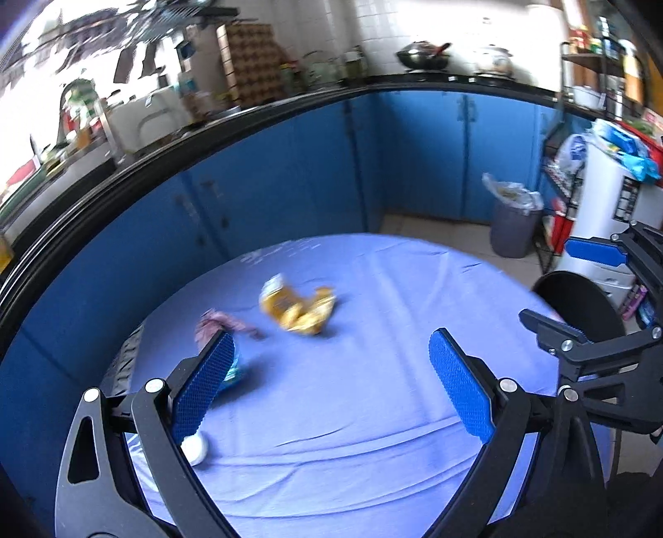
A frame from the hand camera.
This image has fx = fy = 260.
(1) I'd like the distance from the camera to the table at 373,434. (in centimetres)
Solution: 16.4
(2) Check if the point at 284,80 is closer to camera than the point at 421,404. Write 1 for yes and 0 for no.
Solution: 0
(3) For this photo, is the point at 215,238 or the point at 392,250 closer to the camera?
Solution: point at 392,250
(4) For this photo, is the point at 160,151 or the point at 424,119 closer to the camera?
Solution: point at 160,151
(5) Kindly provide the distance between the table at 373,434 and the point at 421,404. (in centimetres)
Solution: 4.5
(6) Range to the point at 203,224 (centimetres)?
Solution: 42.3
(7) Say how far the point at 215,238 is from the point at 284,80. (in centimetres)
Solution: 120.4
